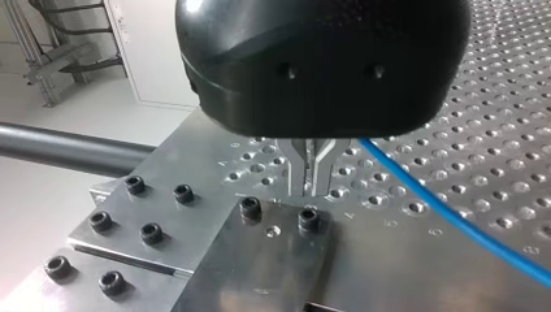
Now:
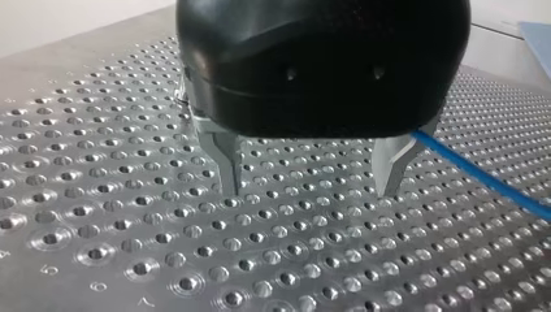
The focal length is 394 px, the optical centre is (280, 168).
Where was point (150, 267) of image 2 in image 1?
[462, 212]
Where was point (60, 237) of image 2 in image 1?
[379, 197]
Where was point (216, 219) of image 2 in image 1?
[490, 167]
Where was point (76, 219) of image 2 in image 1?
[380, 183]
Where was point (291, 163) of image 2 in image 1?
[527, 105]
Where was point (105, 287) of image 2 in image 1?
[440, 231]
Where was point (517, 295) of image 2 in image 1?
out of view
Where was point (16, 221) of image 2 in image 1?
[340, 190]
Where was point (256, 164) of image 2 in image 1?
[495, 113]
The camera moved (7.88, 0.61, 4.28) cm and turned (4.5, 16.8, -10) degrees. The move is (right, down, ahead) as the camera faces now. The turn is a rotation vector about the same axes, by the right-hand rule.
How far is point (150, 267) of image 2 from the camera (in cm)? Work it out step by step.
Same point in image 1: (462, 212)
Lens distortion: small
Without the rotation = (462, 212) rotated by (-4.5, -16.8, 10) degrees = (325, 258)
Parallax in x = 325 − 150 = 175 px
Pixels from centre = 325 − 280 = 45 px
Depth = (focal length × move right − pixels from centre × move ahead) ÷ parallax = (394 × 7.88 − 45 × 4.28) ÷ 175 = (3104.72 − 192.6) ÷ 175 = 2912.12 ÷ 175 = 16.6 cm
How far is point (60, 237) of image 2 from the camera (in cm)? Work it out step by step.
Same point in image 1: (379, 197)
Lens distortion: small
Without the rotation = (379, 197) rotated by (-4.5, -16.8, 10) degrees = (253, 234)
Parallax in x = 253 − 60 = 193 px
Pixels from centre = 253 − 280 = -27 px
Depth = (focal length × move right − pixels from centre × move ahead) ÷ parallax = (394 × 7.88 − (-27) × 4.28) ÷ 193 = (3104.72 − (-115.56)) ÷ 193 = 3220.28 ÷ 193 = 16.7 cm
